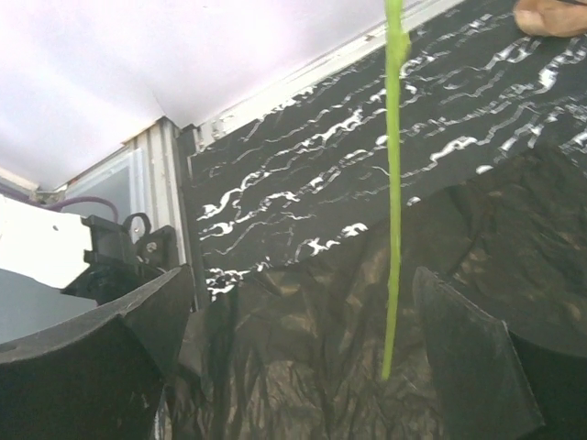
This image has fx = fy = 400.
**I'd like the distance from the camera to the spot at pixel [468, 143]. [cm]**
44.1 centimeters

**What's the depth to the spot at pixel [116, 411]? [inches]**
3.8 inches

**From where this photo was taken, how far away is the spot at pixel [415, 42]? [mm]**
536 millimeters

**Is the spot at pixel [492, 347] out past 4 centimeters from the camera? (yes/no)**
Yes

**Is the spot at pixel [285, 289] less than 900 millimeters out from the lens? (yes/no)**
Yes

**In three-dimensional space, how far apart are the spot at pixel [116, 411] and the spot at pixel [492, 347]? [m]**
0.089 meters

